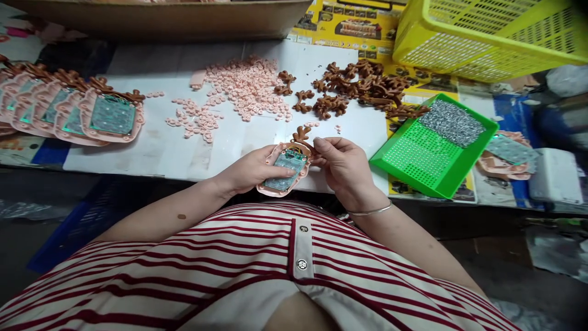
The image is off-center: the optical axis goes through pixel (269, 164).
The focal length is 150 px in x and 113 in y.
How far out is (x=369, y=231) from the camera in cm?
21.0

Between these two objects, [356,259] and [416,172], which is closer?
[356,259]

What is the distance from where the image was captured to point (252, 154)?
21.4cm

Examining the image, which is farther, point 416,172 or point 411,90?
point 411,90

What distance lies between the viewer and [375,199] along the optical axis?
0.197 m

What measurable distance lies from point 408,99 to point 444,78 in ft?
0.431

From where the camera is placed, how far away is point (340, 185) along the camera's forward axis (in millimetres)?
216

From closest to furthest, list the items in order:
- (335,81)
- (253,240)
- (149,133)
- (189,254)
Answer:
(189,254) → (253,240) → (149,133) → (335,81)

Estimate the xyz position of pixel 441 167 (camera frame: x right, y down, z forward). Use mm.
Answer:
(354, 7, 301)

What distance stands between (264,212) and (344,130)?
26.4 centimetres

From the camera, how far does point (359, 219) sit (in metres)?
0.215

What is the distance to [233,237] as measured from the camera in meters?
0.167

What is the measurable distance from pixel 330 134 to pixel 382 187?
17.4 cm

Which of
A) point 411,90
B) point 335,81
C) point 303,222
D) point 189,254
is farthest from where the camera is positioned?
point 411,90

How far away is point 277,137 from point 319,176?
13.0cm

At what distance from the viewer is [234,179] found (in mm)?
193

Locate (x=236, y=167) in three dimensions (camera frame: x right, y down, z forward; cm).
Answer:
(-4.5, 0.5, 19.9)

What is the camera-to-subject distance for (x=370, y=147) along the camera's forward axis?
0.297 metres

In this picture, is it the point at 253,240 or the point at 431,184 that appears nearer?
the point at 253,240

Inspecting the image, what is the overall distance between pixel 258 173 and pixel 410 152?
0.323 metres

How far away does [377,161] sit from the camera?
28.7 centimetres

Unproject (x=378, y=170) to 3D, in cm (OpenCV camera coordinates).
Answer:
(21.6, 1.5, 29.0)

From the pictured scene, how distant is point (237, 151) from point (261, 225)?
0.173 meters
